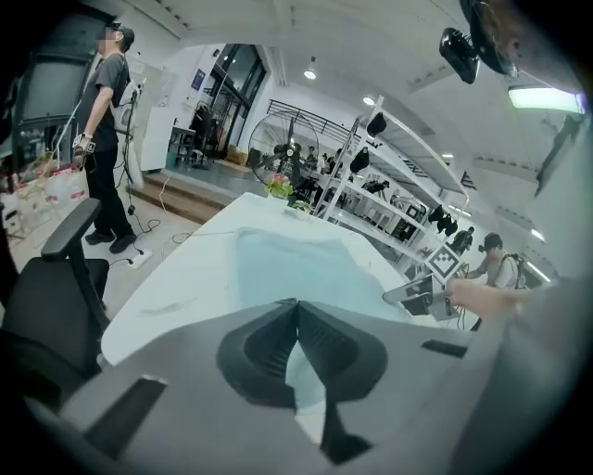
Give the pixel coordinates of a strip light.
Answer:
[546, 96]

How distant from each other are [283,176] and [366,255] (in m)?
0.454

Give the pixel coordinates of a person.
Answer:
(103, 138)

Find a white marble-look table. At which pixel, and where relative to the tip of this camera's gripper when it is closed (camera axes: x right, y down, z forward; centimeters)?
(185, 270), offset (-17.7, 0.2, 6.8)

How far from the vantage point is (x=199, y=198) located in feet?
5.423

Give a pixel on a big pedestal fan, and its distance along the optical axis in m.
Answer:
(278, 148), 1.239 m

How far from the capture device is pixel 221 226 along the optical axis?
0.318m

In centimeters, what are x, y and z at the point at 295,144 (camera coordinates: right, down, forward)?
(-1.2, -88.9, 124.4)

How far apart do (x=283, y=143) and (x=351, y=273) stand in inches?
53.19

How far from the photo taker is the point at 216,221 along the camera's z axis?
32.7 cm

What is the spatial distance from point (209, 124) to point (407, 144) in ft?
12.812

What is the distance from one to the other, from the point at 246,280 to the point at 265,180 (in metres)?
1.311

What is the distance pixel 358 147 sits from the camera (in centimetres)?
115.4

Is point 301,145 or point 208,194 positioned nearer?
point 301,145

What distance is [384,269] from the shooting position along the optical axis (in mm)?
483

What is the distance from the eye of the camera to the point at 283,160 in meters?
1.326

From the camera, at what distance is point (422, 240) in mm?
2015

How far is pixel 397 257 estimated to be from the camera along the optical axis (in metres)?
2.533

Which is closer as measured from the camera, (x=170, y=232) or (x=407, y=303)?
(x=407, y=303)

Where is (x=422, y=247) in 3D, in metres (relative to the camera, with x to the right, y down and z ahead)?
(2.330, 0.243, 2.073)

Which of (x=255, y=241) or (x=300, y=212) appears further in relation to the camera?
(x=300, y=212)
